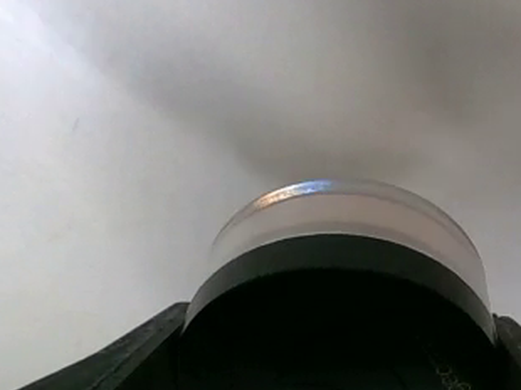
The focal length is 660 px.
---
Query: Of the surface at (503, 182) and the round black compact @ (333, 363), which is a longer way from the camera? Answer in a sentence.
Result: Seen from the camera, of the surface at (503, 182) and the round black compact @ (333, 363) the further one is the surface at (503, 182).
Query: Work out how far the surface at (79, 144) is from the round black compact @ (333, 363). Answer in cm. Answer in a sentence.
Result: Taking depth into account, the surface at (79, 144) and the round black compact @ (333, 363) are 11 cm apart.
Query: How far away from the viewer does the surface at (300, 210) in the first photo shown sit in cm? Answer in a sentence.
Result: The camera is separated from the surface at (300, 210) in the first photo shown by 13 cm.
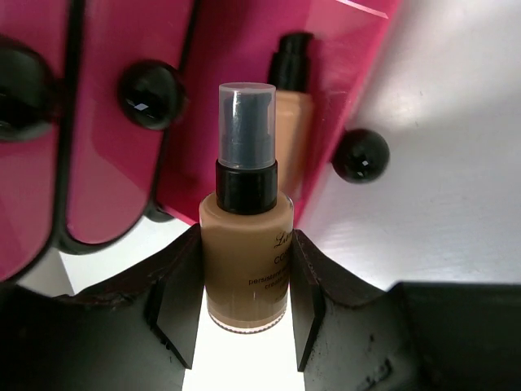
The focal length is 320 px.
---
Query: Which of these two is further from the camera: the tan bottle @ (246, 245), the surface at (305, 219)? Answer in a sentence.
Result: As for the tan bottle @ (246, 245) and the surface at (305, 219), the farther away is the surface at (305, 219).
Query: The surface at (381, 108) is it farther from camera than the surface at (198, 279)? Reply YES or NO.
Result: YES
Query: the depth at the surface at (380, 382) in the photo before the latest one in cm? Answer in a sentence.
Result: The distance from the camera to the surface at (380, 382) in the photo before the latest one is 12 cm.
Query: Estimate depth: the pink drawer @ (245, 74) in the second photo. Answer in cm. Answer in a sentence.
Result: The camera sees the pink drawer @ (245, 74) in the second photo at a depth of 21 cm.
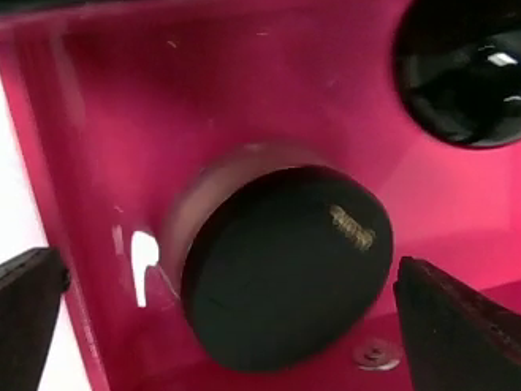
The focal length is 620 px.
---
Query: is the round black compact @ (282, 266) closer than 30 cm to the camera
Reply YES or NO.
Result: YES
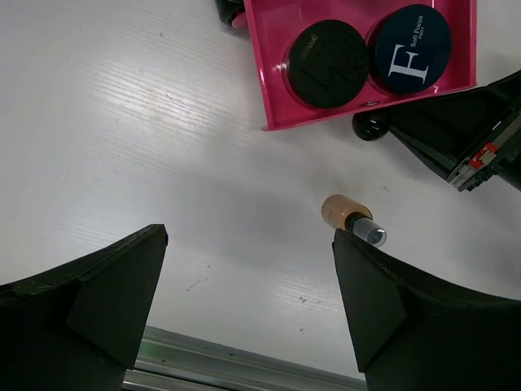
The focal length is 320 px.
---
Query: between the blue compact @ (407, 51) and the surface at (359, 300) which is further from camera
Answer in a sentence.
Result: Of the blue compact @ (407, 51) and the surface at (359, 300), the one sitting further away is the blue compact @ (407, 51).
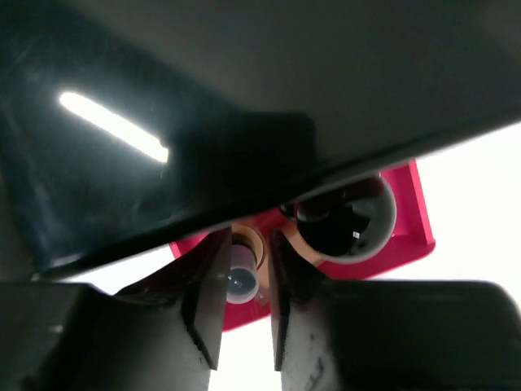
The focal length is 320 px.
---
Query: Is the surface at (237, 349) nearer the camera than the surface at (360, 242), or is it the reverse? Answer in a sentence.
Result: Depth-wise, of the surface at (237, 349) and the surface at (360, 242), the nearer is the surface at (360, 242).
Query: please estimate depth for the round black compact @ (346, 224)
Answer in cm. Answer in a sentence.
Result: Measured from the camera, the round black compact @ (346, 224) is 9 cm away.
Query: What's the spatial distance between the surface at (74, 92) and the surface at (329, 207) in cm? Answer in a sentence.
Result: In the real scene, the surface at (74, 92) and the surface at (329, 207) are separated by 7 cm, point to point.
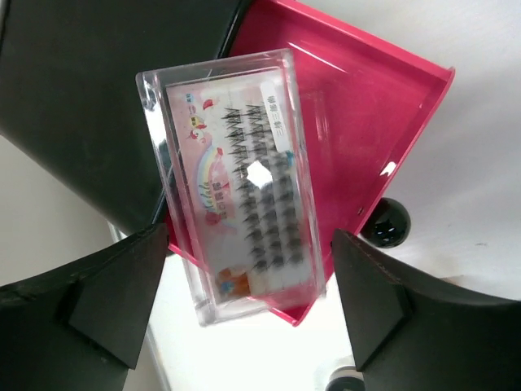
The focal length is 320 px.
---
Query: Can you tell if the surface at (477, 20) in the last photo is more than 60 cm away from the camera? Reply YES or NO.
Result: NO
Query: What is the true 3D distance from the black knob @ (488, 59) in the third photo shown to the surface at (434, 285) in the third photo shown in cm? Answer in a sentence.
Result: Measured point to point, the black knob @ (488, 59) in the third photo shown and the surface at (434, 285) in the third photo shown are 5 cm apart.
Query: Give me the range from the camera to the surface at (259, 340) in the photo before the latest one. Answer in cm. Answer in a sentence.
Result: The estimated depth of the surface at (259, 340) in the photo before the latest one from the camera is 26 cm.
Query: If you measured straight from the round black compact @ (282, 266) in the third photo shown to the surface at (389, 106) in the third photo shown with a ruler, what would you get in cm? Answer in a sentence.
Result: The surface at (389, 106) in the third photo shown lies at a distance from the round black compact @ (282, 266) in the third photo shown of about 6 cm.
